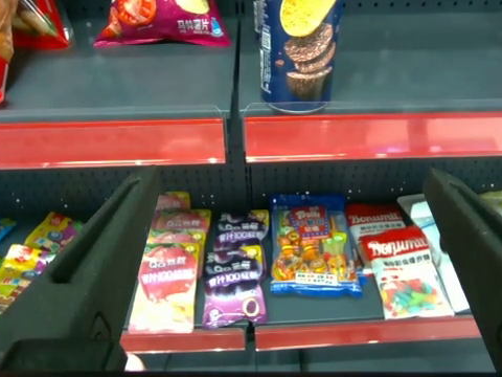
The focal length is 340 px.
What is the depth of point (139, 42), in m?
0.43
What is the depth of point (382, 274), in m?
0.63
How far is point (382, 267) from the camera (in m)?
0.63
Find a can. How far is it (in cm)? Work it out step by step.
Position in the image: (300, 22)
Edge pixels: (259, 54), (333, 57)
Apparent size = sqrt((333 - 259)^2 + (57 - 54)^2) = 74 px
Real size: about 6.0 cm
Distance = focal length * real size / apparent size = 340 * 6.0 / 74 = 27.6 cm
